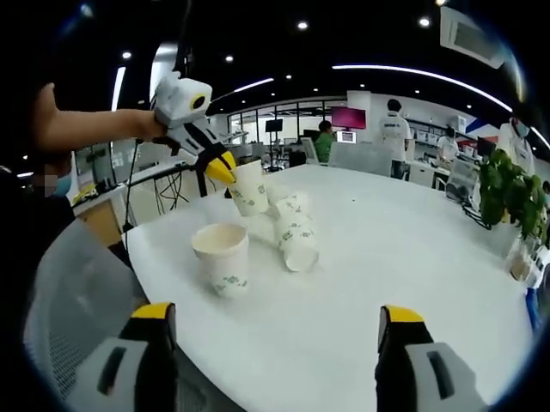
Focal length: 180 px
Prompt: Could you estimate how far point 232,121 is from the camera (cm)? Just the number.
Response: 522.0

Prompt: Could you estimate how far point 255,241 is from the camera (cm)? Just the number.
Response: 37.9

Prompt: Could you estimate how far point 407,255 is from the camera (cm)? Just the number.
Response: 29.7

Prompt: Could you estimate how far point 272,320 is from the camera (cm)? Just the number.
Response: 20.6

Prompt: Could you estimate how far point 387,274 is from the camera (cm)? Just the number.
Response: 26.0

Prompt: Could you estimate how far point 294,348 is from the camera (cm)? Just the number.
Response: 16.7

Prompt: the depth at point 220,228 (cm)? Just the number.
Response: 25.2

